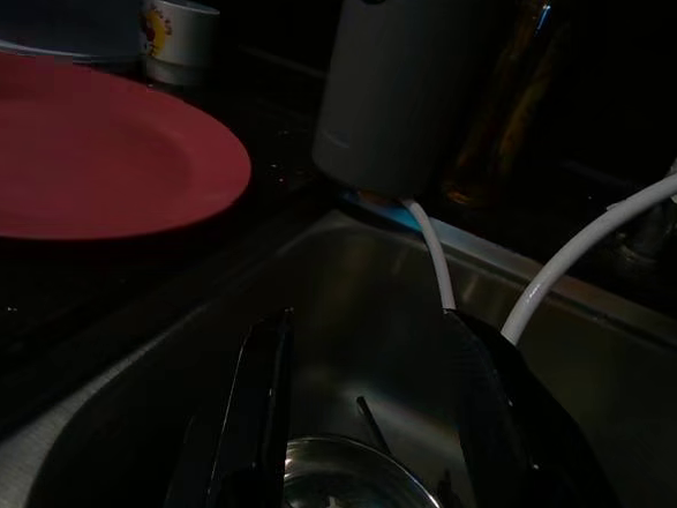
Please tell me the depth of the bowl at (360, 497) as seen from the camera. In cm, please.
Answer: 32
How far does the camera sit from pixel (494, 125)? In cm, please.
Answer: 39
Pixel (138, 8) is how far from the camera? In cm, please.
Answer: 49
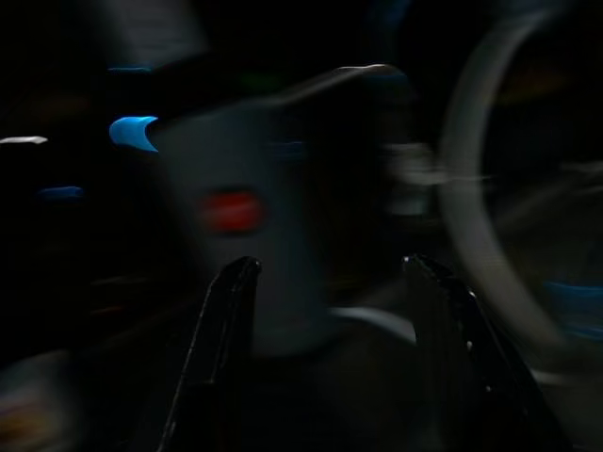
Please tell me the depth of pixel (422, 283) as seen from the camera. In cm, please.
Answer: 9
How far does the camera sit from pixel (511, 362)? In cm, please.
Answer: 7
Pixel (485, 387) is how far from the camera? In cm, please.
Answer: 7
